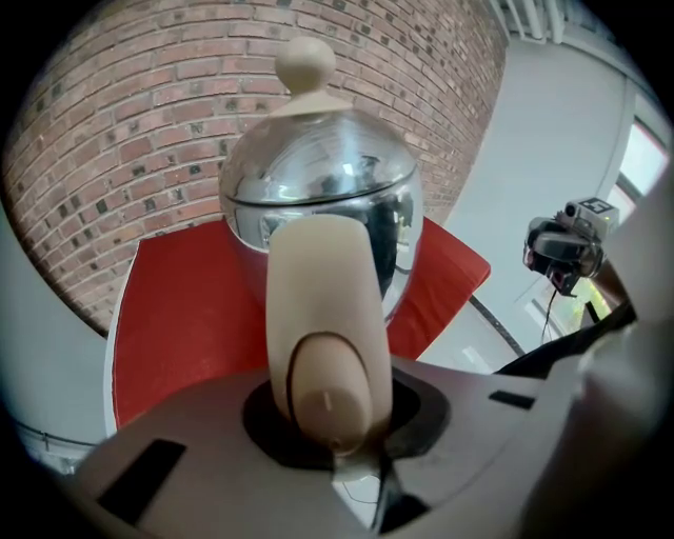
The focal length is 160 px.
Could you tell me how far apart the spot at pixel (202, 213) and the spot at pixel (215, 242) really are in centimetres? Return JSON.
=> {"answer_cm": 15.6}
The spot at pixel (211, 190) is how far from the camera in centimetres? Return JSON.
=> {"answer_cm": 38.7}
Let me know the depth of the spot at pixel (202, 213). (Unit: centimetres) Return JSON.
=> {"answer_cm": 41.4}
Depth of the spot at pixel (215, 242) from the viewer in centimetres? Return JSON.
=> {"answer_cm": 37.8}
